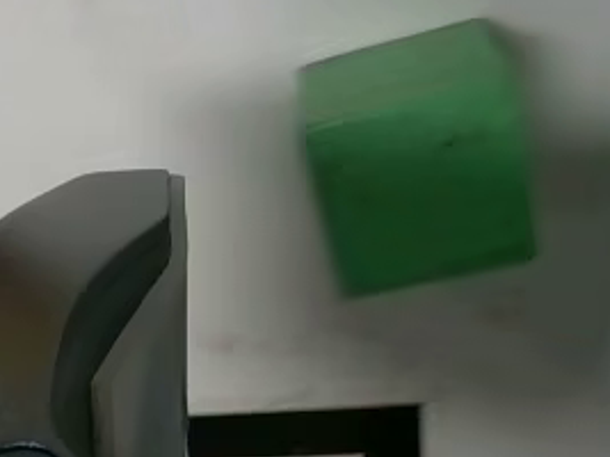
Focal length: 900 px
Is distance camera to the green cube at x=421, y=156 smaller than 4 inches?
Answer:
Nope
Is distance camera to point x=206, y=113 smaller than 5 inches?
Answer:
Nope
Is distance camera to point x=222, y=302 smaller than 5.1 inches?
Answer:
Nope
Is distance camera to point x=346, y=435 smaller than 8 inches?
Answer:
Nope
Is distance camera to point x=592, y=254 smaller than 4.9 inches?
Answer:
Nope
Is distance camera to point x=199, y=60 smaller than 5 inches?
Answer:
Nope
